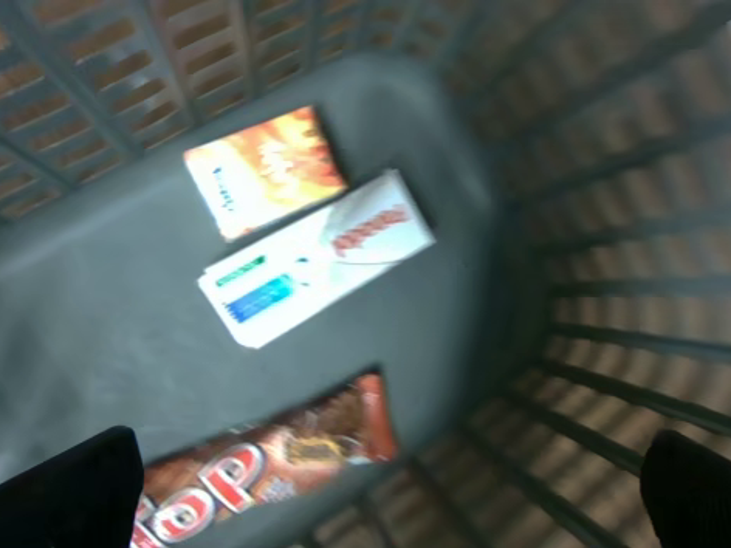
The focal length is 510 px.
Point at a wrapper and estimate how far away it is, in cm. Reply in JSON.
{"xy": [265, 463], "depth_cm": 27.7}
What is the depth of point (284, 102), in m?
0.292
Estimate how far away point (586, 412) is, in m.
0.256
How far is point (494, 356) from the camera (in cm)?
33.1
